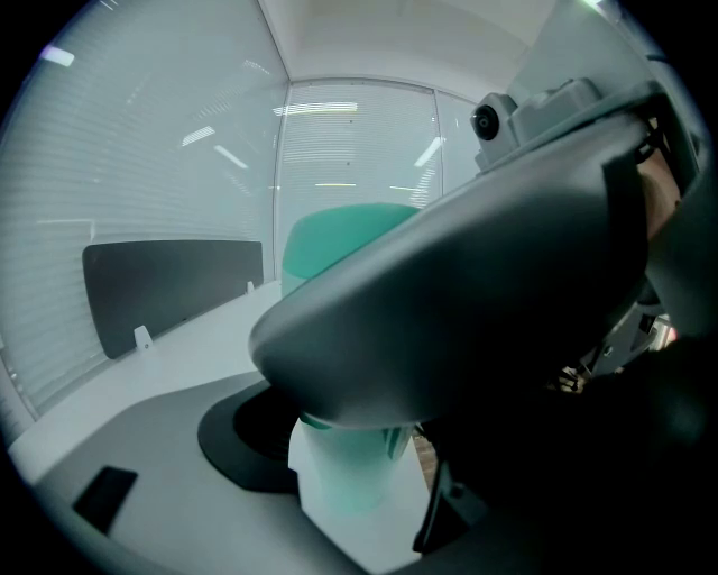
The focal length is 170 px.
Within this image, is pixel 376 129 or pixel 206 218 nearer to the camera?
pixel 206 218

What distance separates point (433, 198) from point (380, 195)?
15.15 inches

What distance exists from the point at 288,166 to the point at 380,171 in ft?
2.071

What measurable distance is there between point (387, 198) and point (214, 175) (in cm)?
96.8

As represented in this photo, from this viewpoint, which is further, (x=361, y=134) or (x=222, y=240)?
(x=361, y=134)

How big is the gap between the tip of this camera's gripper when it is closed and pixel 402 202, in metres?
1.174

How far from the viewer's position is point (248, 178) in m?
0.708

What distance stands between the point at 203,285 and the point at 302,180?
90.6 centimetres

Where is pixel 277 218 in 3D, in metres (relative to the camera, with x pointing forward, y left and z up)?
(1.052, 0.540, 0.448)

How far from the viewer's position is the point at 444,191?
3.480ft

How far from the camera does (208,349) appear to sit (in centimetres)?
29.9

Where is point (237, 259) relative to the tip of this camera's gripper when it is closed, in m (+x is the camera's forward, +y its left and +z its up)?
(0.544, 0.535, 0.160)

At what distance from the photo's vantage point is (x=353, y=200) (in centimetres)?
105.3

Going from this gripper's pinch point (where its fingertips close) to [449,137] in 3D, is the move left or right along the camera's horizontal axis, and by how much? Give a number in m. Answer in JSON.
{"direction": "right", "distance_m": 0.701}

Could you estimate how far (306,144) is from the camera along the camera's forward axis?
3.137 feet

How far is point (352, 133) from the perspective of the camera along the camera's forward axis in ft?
3.113

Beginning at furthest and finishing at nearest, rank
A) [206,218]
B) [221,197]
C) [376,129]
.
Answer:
[376,129] > [221,197] > [206,218]

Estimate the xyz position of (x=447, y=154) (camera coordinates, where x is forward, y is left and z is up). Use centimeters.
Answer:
(99.8, -67.2, 97.2)

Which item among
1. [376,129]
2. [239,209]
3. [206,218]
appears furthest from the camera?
[376,129]

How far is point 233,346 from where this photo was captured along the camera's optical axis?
33.1 cm

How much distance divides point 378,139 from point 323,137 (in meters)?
0.382

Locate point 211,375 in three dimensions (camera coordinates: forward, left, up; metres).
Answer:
(0.230, 0.265, -0.167)

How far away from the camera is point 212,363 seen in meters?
0.262

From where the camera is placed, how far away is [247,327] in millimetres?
427

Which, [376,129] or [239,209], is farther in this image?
[376,129]

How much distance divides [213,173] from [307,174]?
0.656m
